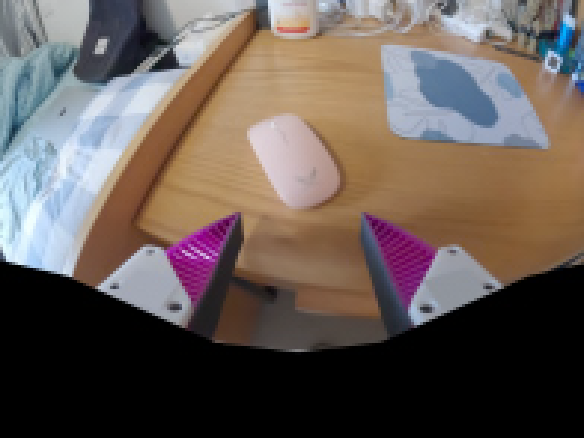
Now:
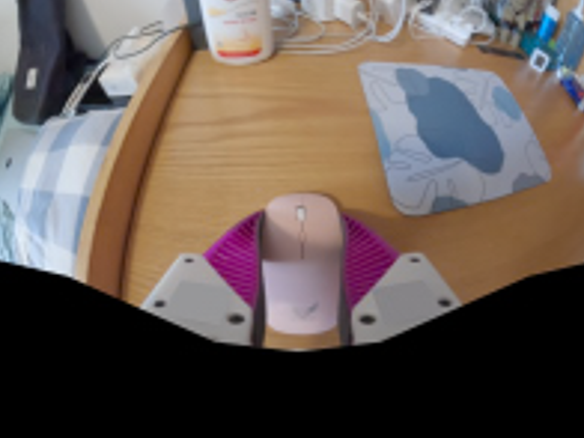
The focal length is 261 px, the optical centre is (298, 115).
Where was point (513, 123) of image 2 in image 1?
[513, 99]
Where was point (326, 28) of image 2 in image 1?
[362, 21]
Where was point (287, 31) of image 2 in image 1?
[331, 21]
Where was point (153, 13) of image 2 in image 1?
[225, 2]
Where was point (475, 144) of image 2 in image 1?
[470, 104]
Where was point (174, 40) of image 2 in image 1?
[242, 18]
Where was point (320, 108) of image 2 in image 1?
[346, 67]
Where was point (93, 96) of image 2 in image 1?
[164, 64]
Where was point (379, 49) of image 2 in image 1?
[402, 37]
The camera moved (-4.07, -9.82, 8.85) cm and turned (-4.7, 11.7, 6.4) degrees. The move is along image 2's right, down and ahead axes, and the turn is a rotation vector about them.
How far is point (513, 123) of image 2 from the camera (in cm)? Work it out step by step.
In image 1: (513, 99)
Lens distortion: too large to triangulate
Depth by eye ~ 27.2 cm
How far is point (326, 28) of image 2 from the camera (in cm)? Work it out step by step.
In image 1: (362, 21)
Lens distortion: too large to triangulate
Depth by eye ~ 40.3 cm
